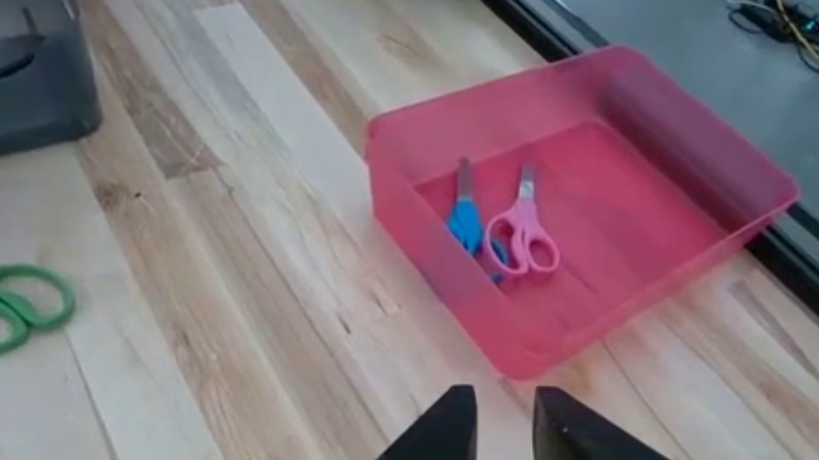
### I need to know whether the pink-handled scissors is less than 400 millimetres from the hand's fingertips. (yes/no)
Yes

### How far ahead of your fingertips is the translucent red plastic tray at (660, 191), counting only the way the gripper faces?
397 millimetres

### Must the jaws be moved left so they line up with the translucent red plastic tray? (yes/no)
No

